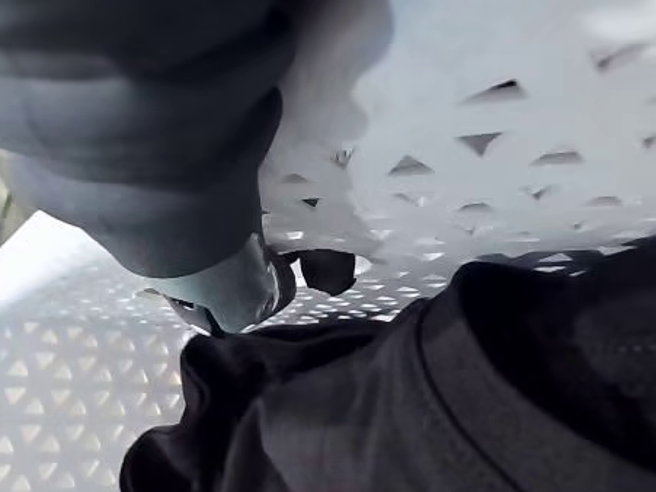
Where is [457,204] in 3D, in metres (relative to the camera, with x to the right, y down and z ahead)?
(0.028, -0.009, 0.094)

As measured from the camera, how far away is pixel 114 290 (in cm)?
20.4

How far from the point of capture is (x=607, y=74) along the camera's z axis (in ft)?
0.187

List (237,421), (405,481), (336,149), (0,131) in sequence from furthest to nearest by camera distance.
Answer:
(237,421) → (405,481) → (336,149) → (0,131)

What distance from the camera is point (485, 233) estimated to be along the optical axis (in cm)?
10.6

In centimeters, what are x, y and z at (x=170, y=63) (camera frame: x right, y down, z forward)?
(-1.7, -2.0, 4.6)

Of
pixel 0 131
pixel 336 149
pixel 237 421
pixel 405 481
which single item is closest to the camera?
pixel 0 131

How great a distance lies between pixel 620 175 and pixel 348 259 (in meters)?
0.068

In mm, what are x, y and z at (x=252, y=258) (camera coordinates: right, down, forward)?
(-16, 2, 91)

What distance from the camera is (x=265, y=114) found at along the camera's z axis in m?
0.062

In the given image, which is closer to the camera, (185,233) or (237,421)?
(185,233)

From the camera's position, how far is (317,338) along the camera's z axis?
184 millimetres

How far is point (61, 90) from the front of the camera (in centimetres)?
4.9

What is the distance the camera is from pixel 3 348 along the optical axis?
206mm

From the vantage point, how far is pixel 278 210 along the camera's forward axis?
100mm

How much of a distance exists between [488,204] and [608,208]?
0.023 m

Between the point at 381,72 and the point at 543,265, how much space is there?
86mm

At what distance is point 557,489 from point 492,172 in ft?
0.203

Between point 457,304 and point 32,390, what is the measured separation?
8.03 inches

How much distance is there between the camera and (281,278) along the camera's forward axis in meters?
0.115

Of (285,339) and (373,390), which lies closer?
(373,390)

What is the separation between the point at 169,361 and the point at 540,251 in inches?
8.43

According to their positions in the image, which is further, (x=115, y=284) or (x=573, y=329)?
(x=115, y=284)
